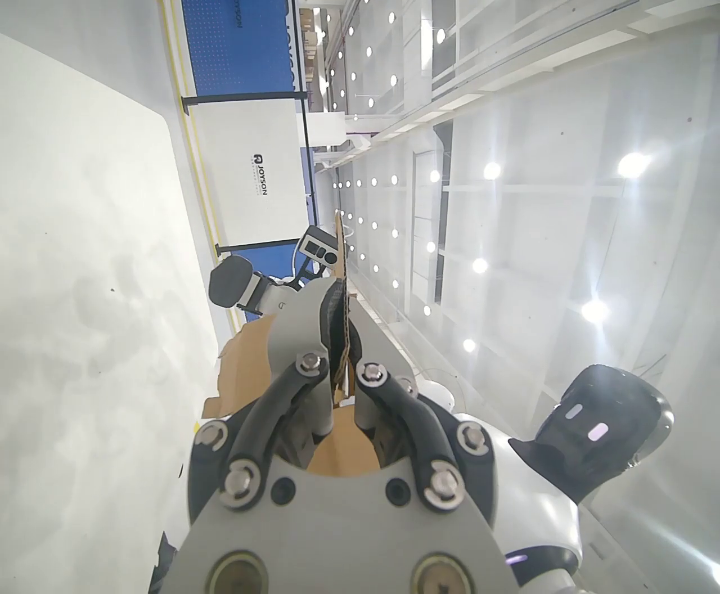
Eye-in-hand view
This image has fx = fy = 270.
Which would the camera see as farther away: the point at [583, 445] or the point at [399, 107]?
point at [399, 107]
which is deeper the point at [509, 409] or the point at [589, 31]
point at [509, 409]
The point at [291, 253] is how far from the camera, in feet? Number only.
9.8
